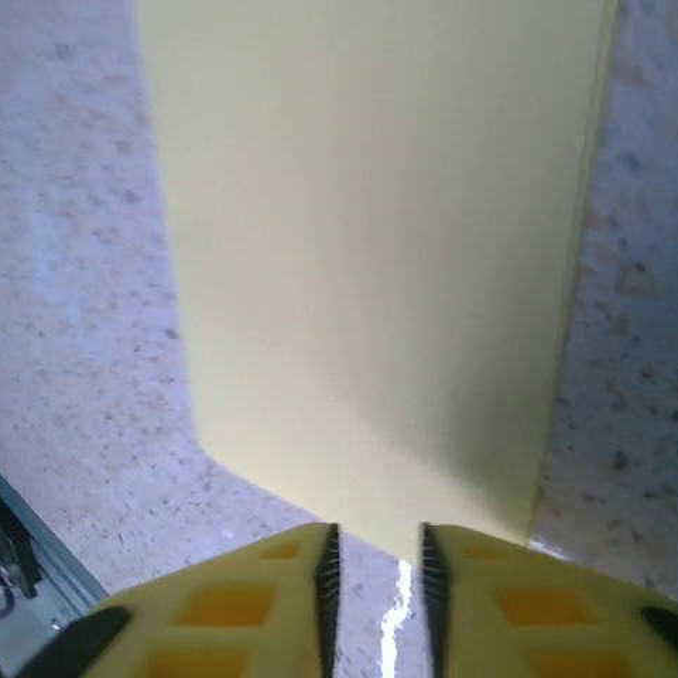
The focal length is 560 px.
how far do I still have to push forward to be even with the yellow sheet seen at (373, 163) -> about 2.5 cm
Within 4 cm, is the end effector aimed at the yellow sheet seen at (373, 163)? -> nope
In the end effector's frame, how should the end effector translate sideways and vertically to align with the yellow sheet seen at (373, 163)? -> left by 0.2 cm and up by 5.9 cm
